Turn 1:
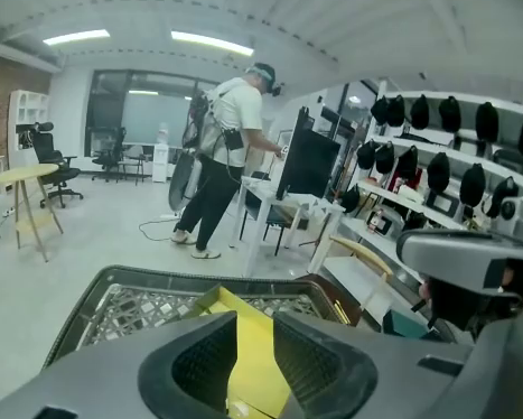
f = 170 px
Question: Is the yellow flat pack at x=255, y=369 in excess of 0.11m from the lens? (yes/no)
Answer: Yes.

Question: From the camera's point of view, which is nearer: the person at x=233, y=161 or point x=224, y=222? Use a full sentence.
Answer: Between point x=224, y=222 and the person at x=233, y=161, the nearer to the camera turns out to be the person at x=233, y=161.

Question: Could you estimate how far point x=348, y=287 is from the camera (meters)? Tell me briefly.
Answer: Looking through the camera, point x=348, y=287 is about 1.37m away.

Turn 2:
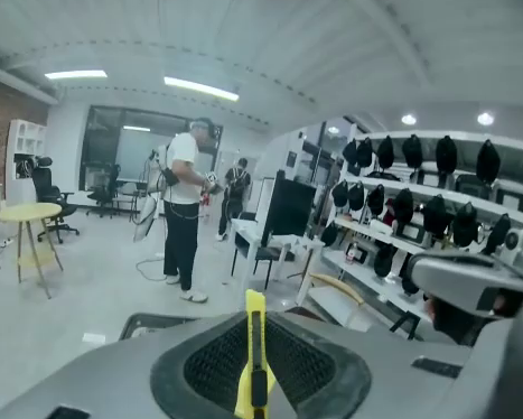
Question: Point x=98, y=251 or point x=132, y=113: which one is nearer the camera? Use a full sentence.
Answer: In this photo, of point x=98, y=251 and point x=132, y=113, the one closer to the camera is point x=98, y=251.

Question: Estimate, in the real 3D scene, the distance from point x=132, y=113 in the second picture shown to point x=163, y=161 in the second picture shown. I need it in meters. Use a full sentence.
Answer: Between point x=132, y=113 in the second picture shown and point x=163, y=161 in the second picture shown, the distance is 3.81m.

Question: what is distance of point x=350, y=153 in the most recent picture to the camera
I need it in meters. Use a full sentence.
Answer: The depth of point x=350, y=153 in the most recent picture is 1.52m.

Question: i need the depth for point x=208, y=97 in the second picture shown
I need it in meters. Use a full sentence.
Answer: Seen from the camera, point x=208, y=97 in the second picture shown lies at a depth of 3.37m.

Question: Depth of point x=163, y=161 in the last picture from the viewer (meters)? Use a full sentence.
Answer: The distance between the lens and point x=163, y=161 in the last picture is 1.24m.

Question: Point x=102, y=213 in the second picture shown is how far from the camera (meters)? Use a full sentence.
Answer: The range from the camera to point x=102, y=213 in the second picture shown is 2.93m.

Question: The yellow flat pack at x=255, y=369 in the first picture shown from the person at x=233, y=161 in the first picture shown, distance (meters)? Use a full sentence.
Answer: Going straight from the yellow flat pack at x=255, y=369 in the first picture shown to the person at x=233, y=161 in the first picture shown covers 1.16m.

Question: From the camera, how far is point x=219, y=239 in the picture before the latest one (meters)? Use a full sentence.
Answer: Seen from the camera, point x=219, y=239 in the picture before the latest one lies at a depth of 1.86m.

